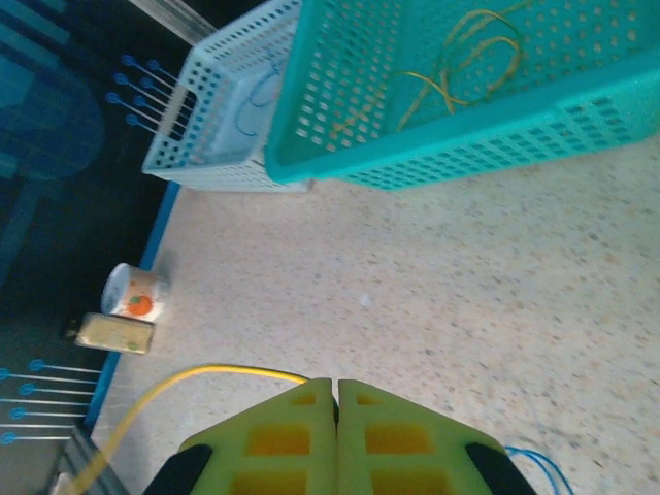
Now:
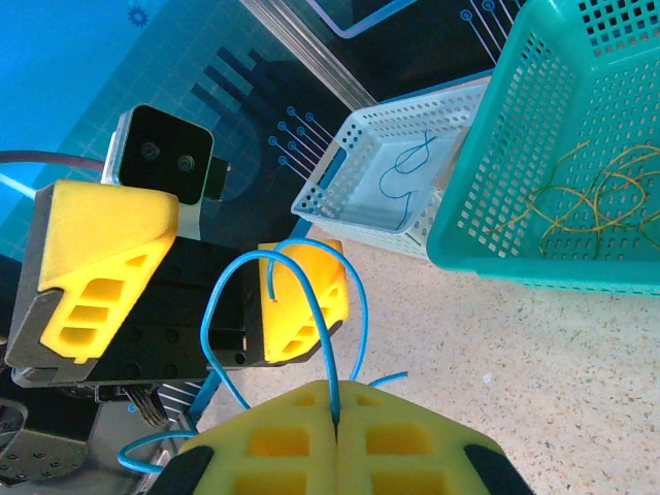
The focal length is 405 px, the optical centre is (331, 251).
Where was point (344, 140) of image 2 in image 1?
[191, 82]
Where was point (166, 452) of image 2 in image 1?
[64, 475]
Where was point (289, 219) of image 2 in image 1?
[155, 185]
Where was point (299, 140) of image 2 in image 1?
[147, 94]
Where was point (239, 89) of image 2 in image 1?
[49, 36]
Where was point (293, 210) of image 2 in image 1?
[146, 170]
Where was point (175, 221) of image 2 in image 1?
moved
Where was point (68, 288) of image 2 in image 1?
out of view
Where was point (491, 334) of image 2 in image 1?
[363, 252]
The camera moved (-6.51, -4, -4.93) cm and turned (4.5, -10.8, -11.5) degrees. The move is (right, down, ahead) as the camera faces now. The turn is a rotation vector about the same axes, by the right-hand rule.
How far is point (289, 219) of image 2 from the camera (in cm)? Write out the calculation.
Same point in image 1: (155, 185)
Lens distortion: small
Without the rotation = (155, 185) rotated by (-4.5, 10.8, 11.5) degrees = (253, 196)
Shift in x = 253 - 289 = -36 px
Pixels from centre = 253 - 331 = -78 px
Depth = (focal length * move right - pixels from centre * move ahead) / shift = (405 * (-6.51) - (-78) * (-4.93)) / (-36) = (-2636.55 - 384.54) / (-36) = -3021.09 / (-36) = 83.9 cm
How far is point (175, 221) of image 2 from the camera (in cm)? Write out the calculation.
Same point in image 1: it moved, so can't triangulate
Depth by eye ≈ 11.2 cm
